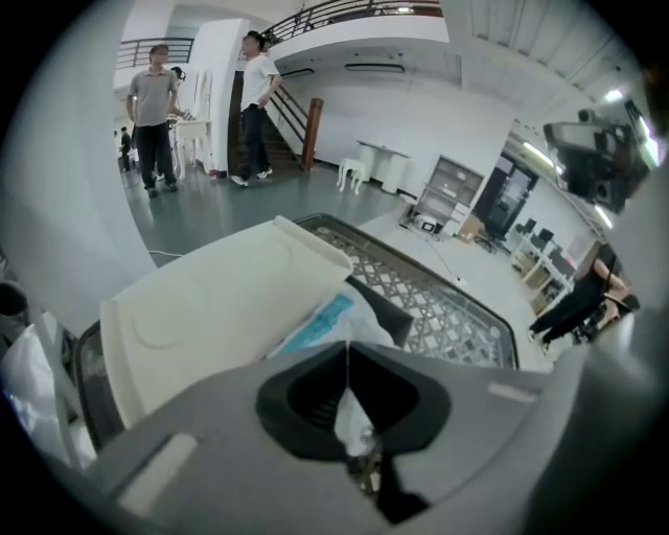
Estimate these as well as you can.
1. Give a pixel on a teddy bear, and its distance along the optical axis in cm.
I'd need a view that shows the teddy bear, and this one doesn't.
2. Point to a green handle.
I don't see a green handle.
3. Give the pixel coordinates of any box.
(448, 312)
